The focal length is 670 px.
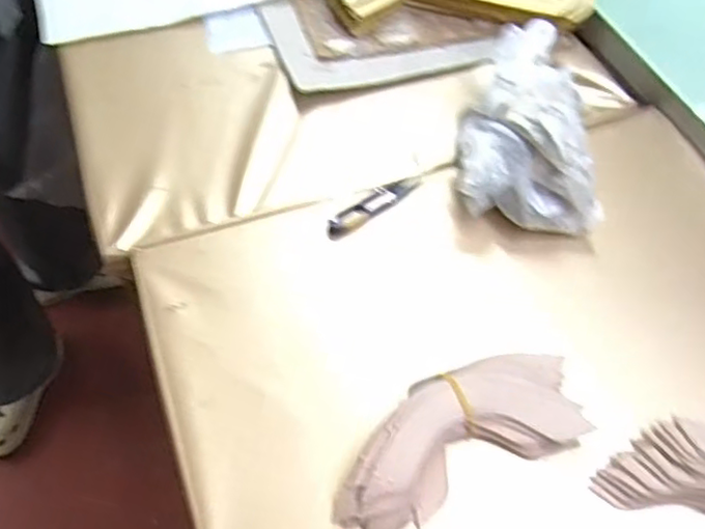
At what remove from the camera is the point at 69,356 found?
1271 mm

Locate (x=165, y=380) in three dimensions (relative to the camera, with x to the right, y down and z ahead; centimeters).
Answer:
(-13.8, 8.5, 49.2)

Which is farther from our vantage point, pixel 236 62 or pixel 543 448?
pixel 236 62

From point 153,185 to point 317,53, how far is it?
0.226m

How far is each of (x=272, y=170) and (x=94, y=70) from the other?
0.749 feet

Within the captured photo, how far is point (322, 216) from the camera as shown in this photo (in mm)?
578

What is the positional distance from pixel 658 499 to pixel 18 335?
0.954 meters

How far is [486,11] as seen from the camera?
705 mm

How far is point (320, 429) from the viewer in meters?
0.473

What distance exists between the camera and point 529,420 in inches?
18.26

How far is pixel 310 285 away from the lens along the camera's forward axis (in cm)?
54.2

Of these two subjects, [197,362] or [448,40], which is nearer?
[197,362]

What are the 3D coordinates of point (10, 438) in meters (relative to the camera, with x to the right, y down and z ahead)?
(-0.590, 0.300, 1.151)

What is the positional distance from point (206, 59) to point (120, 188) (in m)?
0.187

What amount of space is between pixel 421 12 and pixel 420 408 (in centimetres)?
46.2

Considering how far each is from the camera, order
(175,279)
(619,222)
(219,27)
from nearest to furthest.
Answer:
(175,279), (619,222), (219,27)

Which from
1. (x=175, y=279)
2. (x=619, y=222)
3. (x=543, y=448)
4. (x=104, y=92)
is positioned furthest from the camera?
(x=104, y=92)

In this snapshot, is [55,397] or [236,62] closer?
[236,62]

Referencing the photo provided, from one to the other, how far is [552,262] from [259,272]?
0.803ft

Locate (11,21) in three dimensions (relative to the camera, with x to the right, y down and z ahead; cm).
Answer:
(-40.2, -28.7, 78.7)

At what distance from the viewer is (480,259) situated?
0.559 meters

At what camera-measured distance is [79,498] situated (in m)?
1.201

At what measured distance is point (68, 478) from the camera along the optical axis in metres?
1.211
